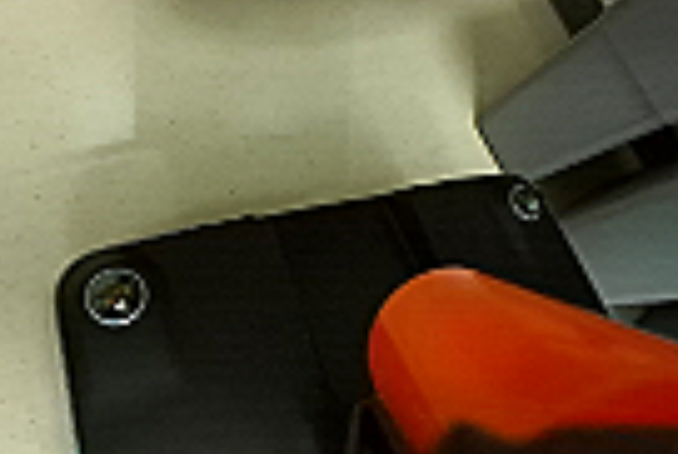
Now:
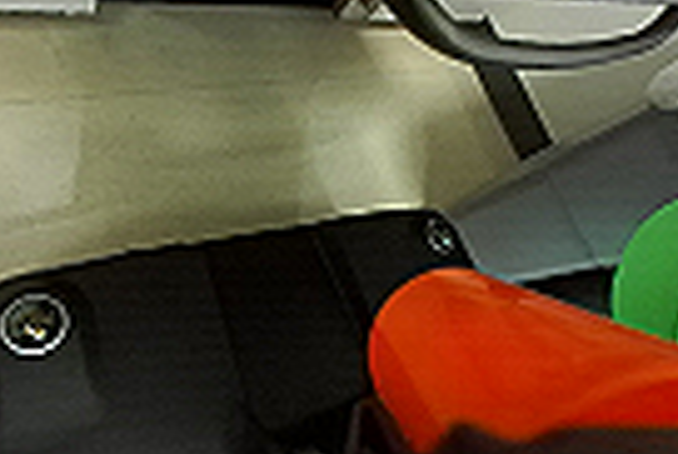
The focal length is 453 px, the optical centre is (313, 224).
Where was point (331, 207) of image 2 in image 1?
[397, 172]
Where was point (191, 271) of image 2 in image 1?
[263, 245]
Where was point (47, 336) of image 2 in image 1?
[128, 308]
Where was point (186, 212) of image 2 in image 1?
[253, 185]
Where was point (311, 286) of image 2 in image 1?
[385, 259]
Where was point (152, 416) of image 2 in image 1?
[230, 390]
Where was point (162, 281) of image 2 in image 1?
[234, 255]
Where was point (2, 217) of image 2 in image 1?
[82, 196]
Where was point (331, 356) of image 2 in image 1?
hidden
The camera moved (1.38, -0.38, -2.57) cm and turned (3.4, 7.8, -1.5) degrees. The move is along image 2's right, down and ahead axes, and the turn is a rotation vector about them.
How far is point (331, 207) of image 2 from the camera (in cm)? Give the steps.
Same point in image 1: (397, 172)
Lens distortion: small
With the camera's turn undone = (397, 172) rotated by (-3.4, -7.8, 1.5) degrees = (335, 201)
Parallax in y = 201 − 207 = -6 px, too small to triangulate
Depth by eye ≈ 100.3 cm
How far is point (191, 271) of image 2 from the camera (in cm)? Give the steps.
Same point in image 1: (263, 245)
Lens distortion: small
With the camera's turn undone = (263, 245) rotated by (-3.4, -7.8, 1.5) degrees = (198, 271)
Parallax in x = 198 − 191 = 7 px, too small to triangulate
Depth by eye ≈ 50.8 cm
